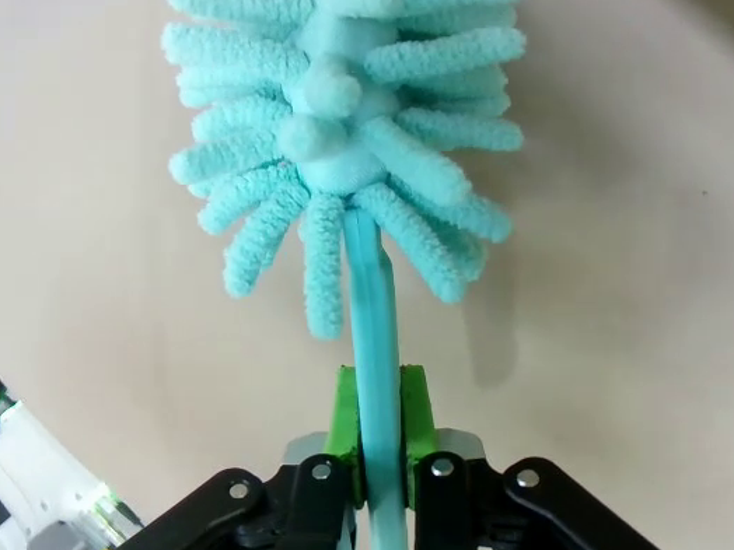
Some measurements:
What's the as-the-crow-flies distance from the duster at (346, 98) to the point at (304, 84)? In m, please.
The vector from the duster at (346, 98) to the point at (304, 84) has a length of 0.009 m.
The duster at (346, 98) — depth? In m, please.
In this image, the depth of the duster at (346, 98) is roughly 0.084 m.
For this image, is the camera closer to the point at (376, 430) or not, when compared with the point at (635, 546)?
No.
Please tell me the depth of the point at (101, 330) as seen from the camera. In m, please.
The depth of the point at (101, 330) is 0.272 m.
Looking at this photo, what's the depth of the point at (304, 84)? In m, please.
In camera coordinates, the point at (304, 84) has a depth of 0.087 m.
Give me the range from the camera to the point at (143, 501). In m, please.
In camera coordinates, the point at (143, 501) has a depth of 0.320 m.
